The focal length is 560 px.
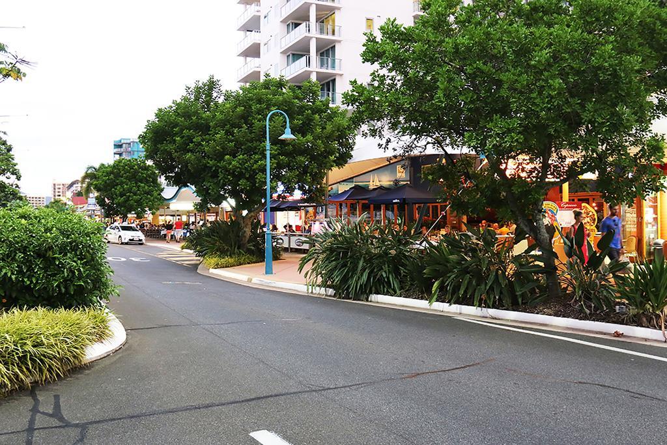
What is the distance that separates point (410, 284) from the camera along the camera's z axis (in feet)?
40.8

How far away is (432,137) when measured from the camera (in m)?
11.5

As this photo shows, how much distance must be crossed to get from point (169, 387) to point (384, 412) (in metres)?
2.30

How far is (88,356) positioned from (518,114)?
7.47 meters

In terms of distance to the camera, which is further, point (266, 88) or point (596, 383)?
point (266, 88)

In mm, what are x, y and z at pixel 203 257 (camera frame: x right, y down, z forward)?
(-5409, 1464, 23391)

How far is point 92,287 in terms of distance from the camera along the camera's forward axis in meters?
8.29

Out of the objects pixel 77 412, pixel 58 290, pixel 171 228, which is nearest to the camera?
pixel 77 412

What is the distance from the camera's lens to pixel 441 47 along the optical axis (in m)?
10.3

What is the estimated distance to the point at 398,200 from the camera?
19.6 metres

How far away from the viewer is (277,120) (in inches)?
782

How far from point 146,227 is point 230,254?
3897cm

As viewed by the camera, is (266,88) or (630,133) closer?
(630,133)

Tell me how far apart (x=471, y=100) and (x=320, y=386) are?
19.6 ft

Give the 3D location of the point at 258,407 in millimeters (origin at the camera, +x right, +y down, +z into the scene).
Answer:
(-686, 1701, 5168)

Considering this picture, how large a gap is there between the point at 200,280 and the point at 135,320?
289 inches

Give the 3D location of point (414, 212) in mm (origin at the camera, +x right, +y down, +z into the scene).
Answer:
(3714, -477, 25734)

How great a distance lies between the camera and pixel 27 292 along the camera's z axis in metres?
7.89

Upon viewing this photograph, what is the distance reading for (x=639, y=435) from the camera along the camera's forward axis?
4480 mm

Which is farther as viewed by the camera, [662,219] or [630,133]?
[662,219]

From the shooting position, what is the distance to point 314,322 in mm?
9625

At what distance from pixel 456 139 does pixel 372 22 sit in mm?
37811

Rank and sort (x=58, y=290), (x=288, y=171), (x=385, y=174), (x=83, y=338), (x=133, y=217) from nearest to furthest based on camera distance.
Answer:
(x=83, y=338), (x=58, y=290), (x=288, y=171), (x=385, y=174), (x=133, y=217)
